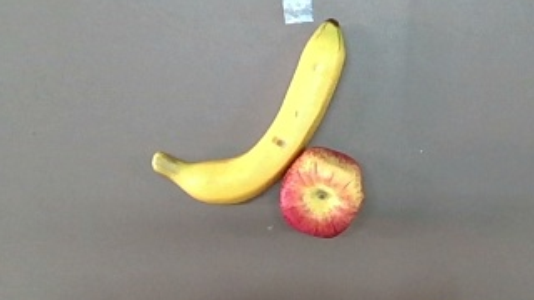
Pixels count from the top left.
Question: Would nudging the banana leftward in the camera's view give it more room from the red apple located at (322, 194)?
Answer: yes

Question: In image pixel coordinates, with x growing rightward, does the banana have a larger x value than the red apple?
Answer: no

